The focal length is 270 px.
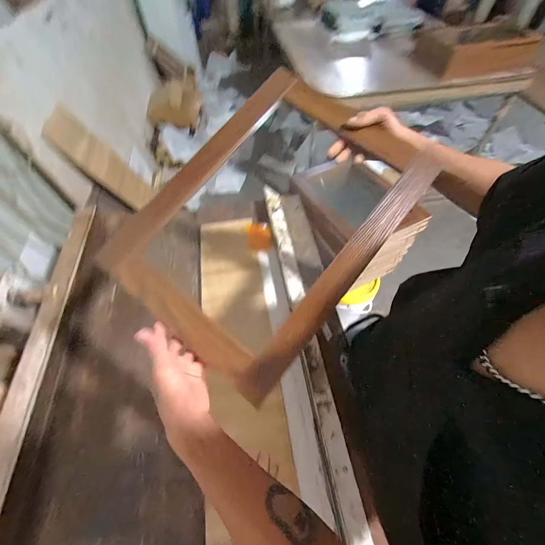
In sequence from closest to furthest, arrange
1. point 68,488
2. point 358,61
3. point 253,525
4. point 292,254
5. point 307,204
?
point 253,525 < point 68,488 < point 292,254 < point 307,204 < point 358,61

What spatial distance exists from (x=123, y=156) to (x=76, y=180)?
31.53 inches

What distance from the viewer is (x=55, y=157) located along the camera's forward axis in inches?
45.44

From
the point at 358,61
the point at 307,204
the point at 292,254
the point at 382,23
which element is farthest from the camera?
the point at 382,23

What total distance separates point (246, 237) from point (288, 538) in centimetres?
73.1

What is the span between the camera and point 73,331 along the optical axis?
70.0cm

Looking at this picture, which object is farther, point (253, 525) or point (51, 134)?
point (51, 134)

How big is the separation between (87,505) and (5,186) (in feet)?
3.590

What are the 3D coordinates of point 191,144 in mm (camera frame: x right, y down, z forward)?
(-704, -1112, 2306)

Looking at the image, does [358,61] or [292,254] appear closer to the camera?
[292,254]

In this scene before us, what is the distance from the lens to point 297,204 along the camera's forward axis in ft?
3.310

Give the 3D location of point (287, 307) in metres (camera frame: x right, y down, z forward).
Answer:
(0.042, 0.100, 0.761)

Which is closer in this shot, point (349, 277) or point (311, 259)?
point (349, 277)

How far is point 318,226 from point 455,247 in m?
0.896

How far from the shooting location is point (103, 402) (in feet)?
2.199

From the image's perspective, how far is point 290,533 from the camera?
0.268 meters

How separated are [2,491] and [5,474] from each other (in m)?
0.028

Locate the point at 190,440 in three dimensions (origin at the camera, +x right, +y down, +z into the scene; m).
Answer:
(-0.095, 0.194, 0.308)

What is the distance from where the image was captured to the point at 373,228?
1.343 feet

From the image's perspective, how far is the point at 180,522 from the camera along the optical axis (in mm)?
539

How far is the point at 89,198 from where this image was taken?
1325 mm

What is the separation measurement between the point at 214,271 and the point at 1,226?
2.758 feet

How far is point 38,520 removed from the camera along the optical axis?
50.3cm
